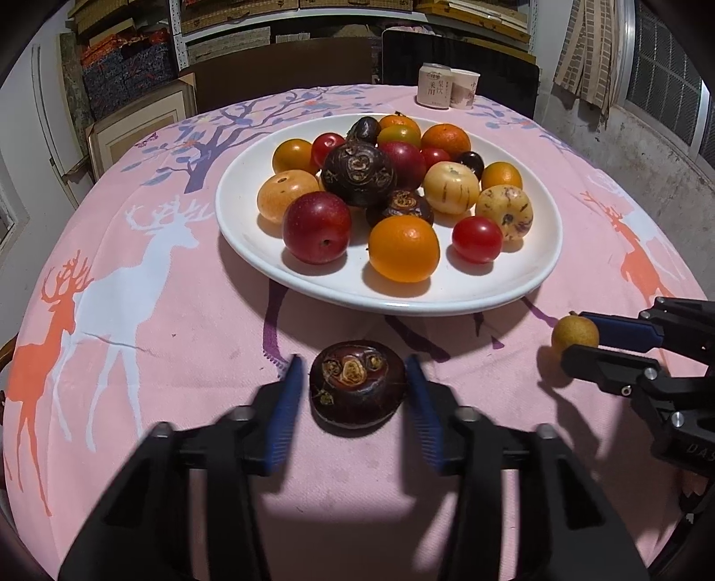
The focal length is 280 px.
Between the spot at pixel (176,448) and the spot at pixel (198,481), which is at greater depth?

the spot at pixel (198,481)

the depth at the spot at pixel (378,415), in millimetres?

about 102 mm

Which is nearer to the camera, would you say: the spot at pixel (475,427) or the spot at pixel (573,307)?

the spot at pixel (475,427)

Guess how far the spot at pixel (208,138) is from the lens. (in millimetres)

about 323 mm

What is the direct line distance between the spot at pixel (573,307) and the spot at pixel (475,427), in millimetres?

about 143 mm

